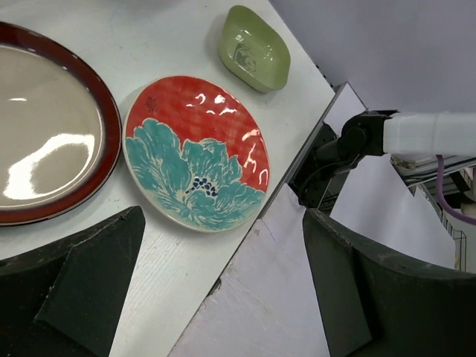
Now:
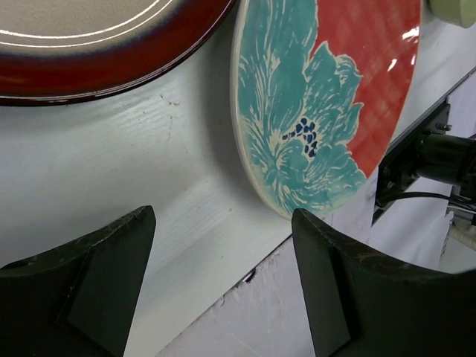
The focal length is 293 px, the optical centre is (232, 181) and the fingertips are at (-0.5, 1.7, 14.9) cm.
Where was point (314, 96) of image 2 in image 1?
[196, 165]
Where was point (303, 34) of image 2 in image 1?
[170, 142]
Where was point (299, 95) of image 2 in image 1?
[185, 169]
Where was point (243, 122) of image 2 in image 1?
[150, 192]
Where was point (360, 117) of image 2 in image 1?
[240, 162]
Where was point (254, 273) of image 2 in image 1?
[220, 281]
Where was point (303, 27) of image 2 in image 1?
[168, 139]
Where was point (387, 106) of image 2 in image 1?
[255, 149]
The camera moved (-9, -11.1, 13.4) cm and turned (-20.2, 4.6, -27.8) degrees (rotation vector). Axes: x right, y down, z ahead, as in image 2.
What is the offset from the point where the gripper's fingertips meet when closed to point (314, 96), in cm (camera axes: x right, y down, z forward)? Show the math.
Match in image 1: (196, 165)
Lens distortion: small
Without the rotation = (196, 165) rotated by (20.2, -4.6, 27.8) degrees = (207, 35)
Disparity in x = 207 - 314 = -107 px
Pixels from centre = 207 - 232 = -25 px
Depth = (focal length * move right - pixels from centre * move ahead) / disparity = (293 * (-9) - (-25) * 13.4) / (-107) = (-2637 - (-335)) / (-107) = -2302 / (-107) = 21.5 cm
Right of the camera = (x - centre x) * depth / focal length = (314 - 232) * 21.5 / 293 = 6.0 cm
Down from the camera = (y - centre y) * depth / focal length = (96 - 181) * 21.5 / 293 = -6.2 cm
Offset = (right, down, depth) - fingertips = (6.0, -6.2, 21.5) - (-0.5, 1.7, 14.9) = (6.5, -7.9, 6.6) cm
If I closed now, would that point be between the fingertips? no
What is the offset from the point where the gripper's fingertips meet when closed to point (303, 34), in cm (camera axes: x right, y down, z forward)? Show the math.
Match in image 1: (170, 142)
Lens distortion: small
Without the rotation = (170, 142) rotated by (20.2, -4.6, 27.8) degrees = (192, -7)
Disparity in x = 192 - 303 = -111 px
Pixels from centre = 192 - 232 = -40 px
Depth = (focal length * move right - pixels from centre * move ahead) / disparity = (293 * (-9) - (-40) * 13.4) / (-111) = (-2637 - (-536)) / (-111) = -2101 / (-111) = 18.9 cm
Right of the camera: about 4.7 cm
Down from the camera: about -9.6 cm
Offset = (right, down, depth) - fingertips = (4.7, -9.6, 18.9) - (-0.5, 1.7, 14.9) = (5.2, -11.3, 4.0) cm
If I closed now, would that point be between the fingertips? no
